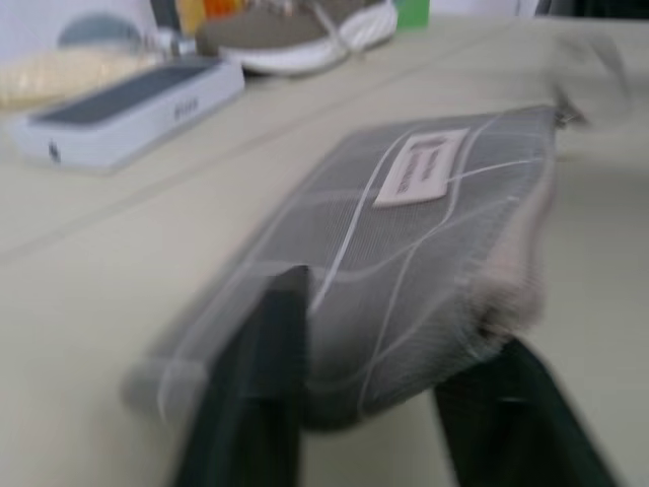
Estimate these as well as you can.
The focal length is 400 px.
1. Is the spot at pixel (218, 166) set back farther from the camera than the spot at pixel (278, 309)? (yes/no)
Yes
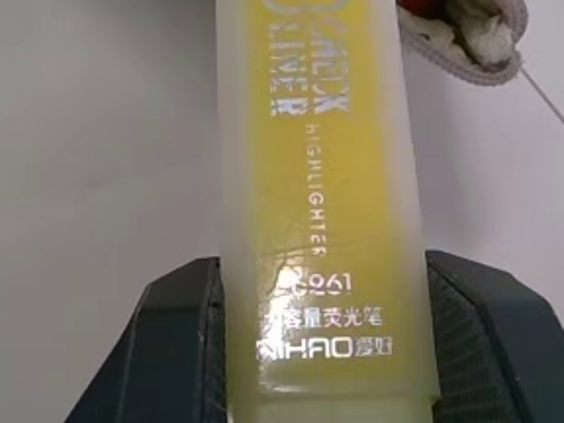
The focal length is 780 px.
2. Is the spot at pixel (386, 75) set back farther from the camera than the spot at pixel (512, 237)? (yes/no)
No
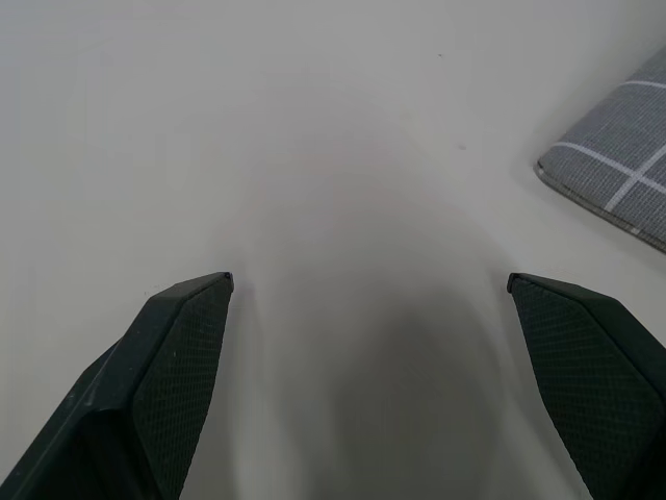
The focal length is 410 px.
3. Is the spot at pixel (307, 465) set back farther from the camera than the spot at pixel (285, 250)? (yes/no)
No
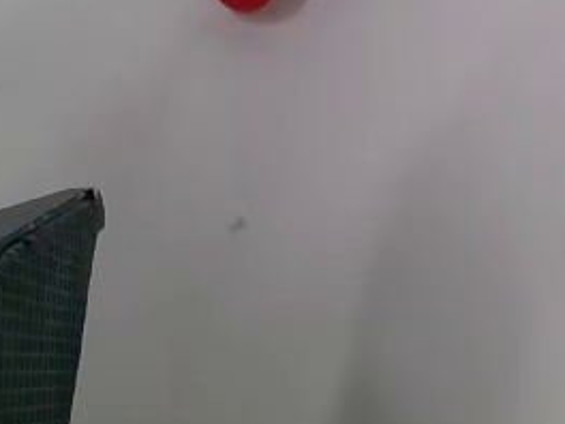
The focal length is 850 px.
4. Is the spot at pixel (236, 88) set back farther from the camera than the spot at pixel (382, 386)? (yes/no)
Yes
